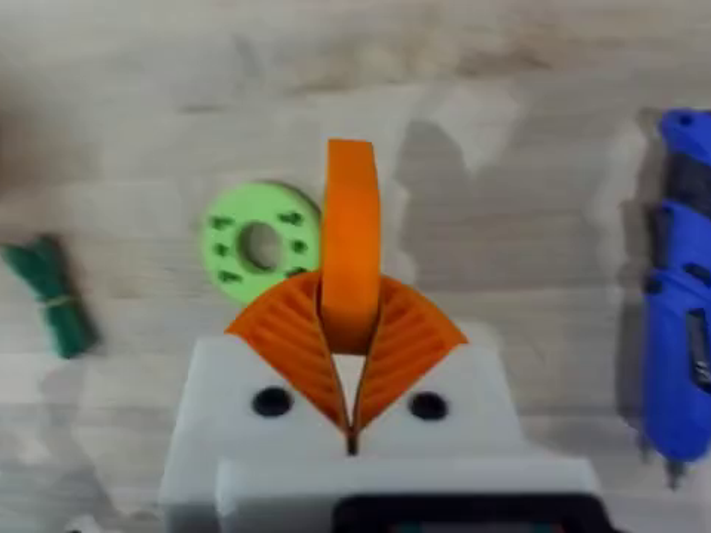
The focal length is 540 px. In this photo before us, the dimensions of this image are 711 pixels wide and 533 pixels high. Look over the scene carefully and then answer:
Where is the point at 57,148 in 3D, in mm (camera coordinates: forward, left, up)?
(411, 232, 92)

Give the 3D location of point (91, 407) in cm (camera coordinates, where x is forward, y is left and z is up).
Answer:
(45.7, 22.6, -12.1)

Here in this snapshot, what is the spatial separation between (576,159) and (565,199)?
1.01 inches

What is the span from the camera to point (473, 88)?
0.346m

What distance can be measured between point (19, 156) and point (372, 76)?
0.940 ft

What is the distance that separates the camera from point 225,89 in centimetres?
37.6

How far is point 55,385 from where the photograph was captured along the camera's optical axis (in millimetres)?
460

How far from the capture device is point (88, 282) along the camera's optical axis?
43.2 centimetres

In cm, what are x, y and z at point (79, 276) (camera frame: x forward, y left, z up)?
(43.2, 22.4, -0.8)

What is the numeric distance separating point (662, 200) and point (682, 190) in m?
0.013

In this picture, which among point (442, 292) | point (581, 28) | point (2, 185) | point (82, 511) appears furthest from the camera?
point (82, 511)

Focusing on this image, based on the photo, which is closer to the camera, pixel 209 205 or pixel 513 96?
pixel 513 96

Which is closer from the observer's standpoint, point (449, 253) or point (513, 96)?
point (513, 96)

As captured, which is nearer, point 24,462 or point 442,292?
point 442,292

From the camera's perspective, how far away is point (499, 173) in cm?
35.5

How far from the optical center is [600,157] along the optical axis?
13.46 inches

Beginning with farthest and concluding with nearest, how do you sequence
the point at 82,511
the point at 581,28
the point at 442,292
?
1. the point at 82,511
2. the point at 442,292
3. the point at 581,28

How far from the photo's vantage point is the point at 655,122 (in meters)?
0.332

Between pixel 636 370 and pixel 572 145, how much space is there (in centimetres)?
15.4

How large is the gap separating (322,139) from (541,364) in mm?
215

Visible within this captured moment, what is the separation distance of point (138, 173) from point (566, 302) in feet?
1.050

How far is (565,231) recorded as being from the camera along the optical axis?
35.5 centimetres

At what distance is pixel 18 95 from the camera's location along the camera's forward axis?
1.334ft
